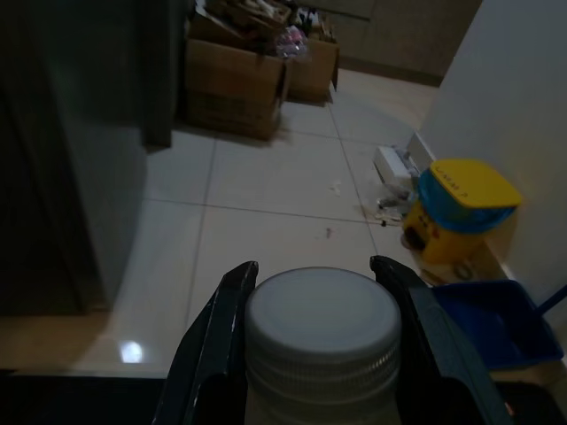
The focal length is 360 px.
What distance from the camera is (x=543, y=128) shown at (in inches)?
36.65

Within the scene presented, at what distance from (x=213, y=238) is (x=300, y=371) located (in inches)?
38.33

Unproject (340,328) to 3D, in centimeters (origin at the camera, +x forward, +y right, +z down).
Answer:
(7.2, 1.1, 2.4)

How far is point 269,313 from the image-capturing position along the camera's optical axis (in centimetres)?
7.7

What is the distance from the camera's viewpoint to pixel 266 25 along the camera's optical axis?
1.242m

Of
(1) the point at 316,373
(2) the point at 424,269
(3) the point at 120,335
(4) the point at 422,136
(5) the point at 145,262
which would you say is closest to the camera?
(1) the point at 316,373

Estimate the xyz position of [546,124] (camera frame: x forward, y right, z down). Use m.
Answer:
(0.923, 0.671, -0.217)

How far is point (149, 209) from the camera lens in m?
1.056

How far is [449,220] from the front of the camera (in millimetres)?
977

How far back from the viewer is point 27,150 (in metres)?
0.481

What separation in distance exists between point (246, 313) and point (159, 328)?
2.654 feet

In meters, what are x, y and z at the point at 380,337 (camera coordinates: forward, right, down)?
(0.070, 0.019, 0.025)

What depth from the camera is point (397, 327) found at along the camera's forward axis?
7.4cm

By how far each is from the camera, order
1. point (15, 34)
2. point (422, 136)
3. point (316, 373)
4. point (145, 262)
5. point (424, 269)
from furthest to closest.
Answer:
1. point (422, 136)
2. point (424, 269)
3. point (145, 262)
4. point (15, 34)
5. point (316, 373)

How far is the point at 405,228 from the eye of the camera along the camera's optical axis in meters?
1.190

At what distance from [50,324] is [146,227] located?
324 millimetres

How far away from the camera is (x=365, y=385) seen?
6.9 centimetres

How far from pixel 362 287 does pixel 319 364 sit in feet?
0.079

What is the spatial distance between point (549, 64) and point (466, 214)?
0.439 m

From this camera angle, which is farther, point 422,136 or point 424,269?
point 422,136

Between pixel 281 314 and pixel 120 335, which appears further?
pixel 120 335

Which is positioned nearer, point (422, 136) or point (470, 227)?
point (470, 227)
